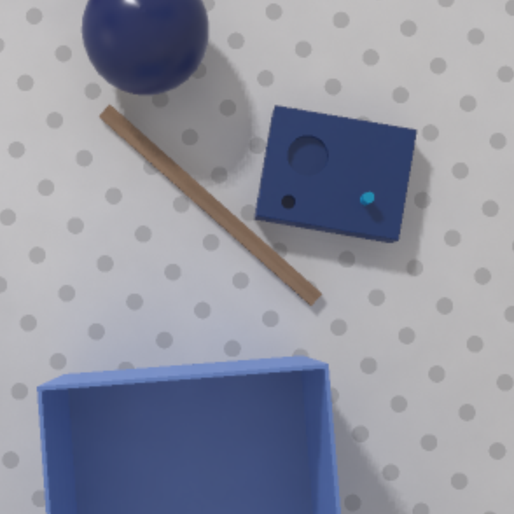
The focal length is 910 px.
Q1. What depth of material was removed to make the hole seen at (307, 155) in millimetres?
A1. 4 mm

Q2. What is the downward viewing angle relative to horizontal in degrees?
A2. 84 degrees

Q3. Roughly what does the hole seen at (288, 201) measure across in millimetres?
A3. 7 mm

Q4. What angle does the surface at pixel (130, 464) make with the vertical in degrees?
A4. 90 degrees

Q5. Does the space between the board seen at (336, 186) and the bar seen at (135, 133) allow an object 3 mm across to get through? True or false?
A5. true

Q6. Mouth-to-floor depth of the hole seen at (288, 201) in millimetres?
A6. 7 mm

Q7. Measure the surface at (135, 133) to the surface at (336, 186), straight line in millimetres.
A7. 105 mm

